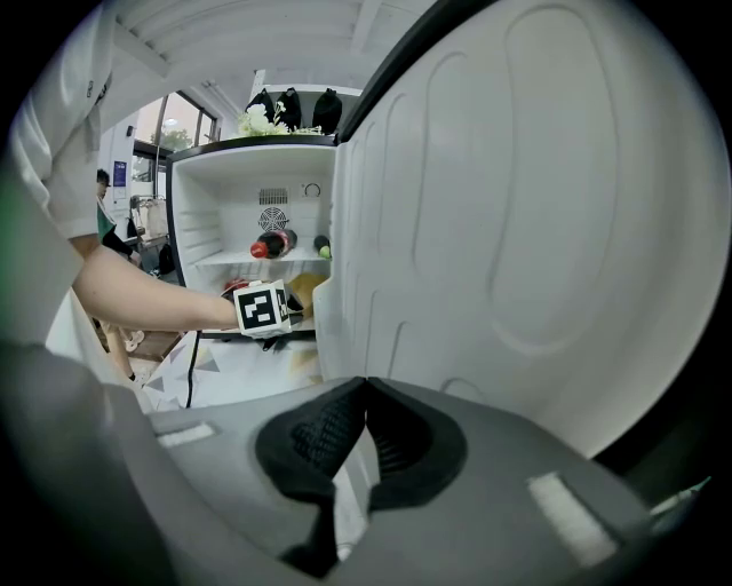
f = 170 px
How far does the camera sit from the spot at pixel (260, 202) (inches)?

17.5in

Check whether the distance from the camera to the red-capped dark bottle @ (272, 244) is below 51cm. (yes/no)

yes

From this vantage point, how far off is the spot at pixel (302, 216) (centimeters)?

49.8cm

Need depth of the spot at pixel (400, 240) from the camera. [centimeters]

14.0cm

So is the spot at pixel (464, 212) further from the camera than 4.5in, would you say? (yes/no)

no

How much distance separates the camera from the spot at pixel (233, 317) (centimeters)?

22.7cm

